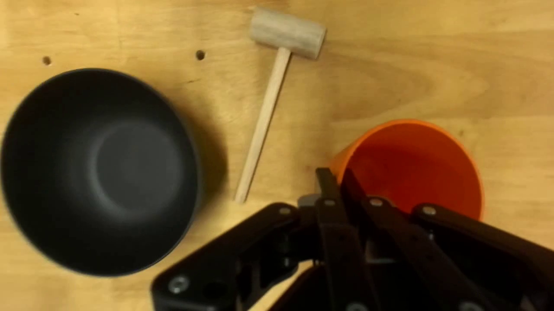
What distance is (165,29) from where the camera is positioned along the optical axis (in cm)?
31.0

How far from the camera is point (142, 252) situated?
28.7 cm

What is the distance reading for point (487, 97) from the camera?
0.287 m

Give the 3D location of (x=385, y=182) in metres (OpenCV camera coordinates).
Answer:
(0.080, 0.019, 0.236)

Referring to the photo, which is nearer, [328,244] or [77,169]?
[328,244]

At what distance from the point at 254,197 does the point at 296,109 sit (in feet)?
0.315

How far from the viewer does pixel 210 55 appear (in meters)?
0.308

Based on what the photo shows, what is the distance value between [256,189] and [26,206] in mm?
200

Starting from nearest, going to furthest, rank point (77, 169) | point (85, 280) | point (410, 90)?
point (410, 90), point (77, 169), point (85, 280)

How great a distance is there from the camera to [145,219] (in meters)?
0.321

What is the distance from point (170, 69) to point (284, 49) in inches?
4.52

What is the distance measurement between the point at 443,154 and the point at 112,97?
273 millimetres

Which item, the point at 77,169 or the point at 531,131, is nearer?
the point at 531,131

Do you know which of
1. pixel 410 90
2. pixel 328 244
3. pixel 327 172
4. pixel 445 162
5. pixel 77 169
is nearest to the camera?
pixel 328 244

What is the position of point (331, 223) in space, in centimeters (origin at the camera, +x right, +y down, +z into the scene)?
(1.8, 2.3, 10.7)

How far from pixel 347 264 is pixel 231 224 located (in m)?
0.246

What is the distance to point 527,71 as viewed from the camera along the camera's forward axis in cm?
28.3

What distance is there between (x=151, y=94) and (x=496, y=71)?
1.000 ft

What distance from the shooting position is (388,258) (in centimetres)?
10.0

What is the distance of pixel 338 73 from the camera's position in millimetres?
298

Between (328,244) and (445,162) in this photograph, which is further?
(445,162)

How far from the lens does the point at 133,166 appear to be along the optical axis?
1.052 ft

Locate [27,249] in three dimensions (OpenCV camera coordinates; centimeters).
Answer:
(-26.8, 10.0, 34.0)
